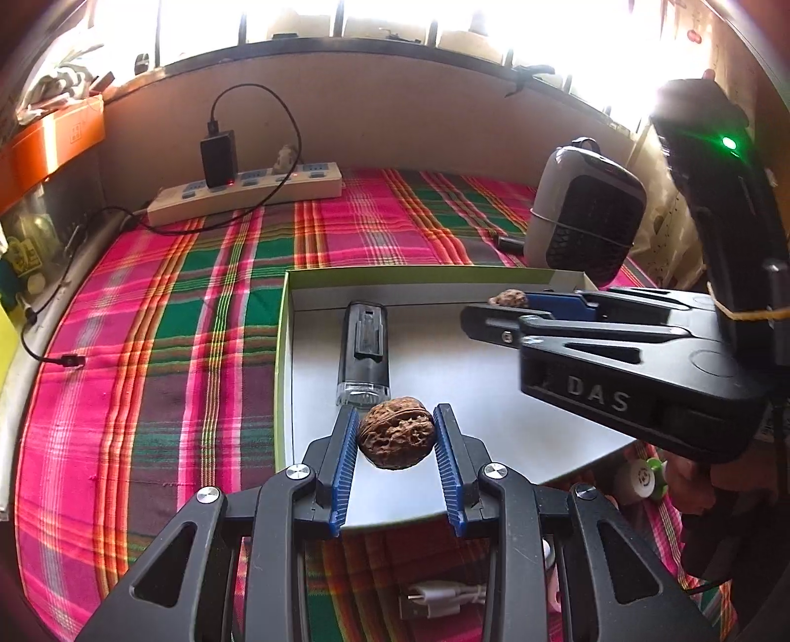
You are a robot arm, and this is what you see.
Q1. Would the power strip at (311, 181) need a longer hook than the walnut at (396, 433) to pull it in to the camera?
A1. Yes

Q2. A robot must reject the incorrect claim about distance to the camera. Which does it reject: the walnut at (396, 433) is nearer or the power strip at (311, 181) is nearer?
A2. The power strip is nearer

